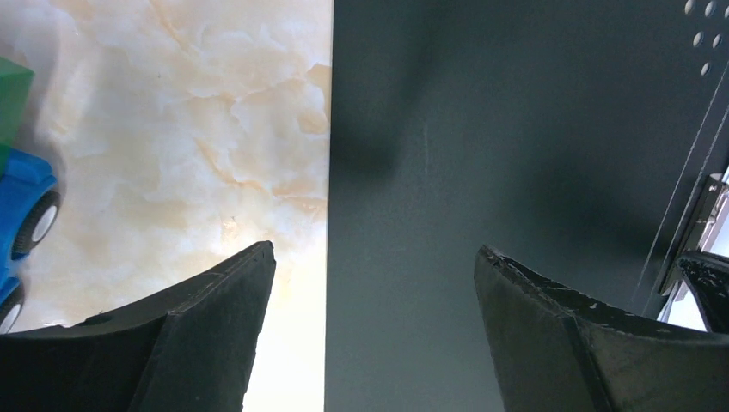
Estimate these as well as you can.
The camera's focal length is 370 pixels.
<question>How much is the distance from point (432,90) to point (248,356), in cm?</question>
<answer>13.7 centimeters</answer>
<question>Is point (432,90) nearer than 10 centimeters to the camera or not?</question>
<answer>no</answer>
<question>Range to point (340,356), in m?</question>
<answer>0.223 meters</answer>
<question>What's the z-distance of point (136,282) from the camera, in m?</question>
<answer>0.171 meters</answer>
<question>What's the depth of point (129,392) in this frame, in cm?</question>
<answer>6.4 centimeters</answer>
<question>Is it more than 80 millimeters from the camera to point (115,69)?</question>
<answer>yes</answer>
